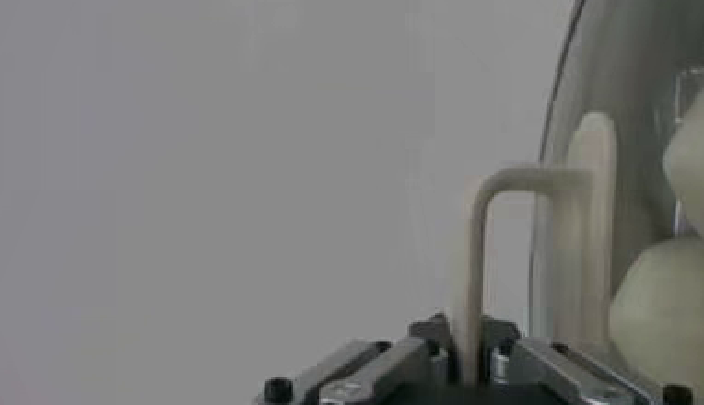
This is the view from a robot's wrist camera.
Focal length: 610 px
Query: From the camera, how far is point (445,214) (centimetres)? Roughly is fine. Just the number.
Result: 50
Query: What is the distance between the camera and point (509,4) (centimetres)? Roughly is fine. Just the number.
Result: 49
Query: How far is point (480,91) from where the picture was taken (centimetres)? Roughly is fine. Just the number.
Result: 50
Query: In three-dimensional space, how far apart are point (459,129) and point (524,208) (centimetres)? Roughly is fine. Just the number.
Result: 9
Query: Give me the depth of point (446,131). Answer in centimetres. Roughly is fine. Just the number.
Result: 50
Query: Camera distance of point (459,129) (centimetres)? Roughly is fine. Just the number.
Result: 50
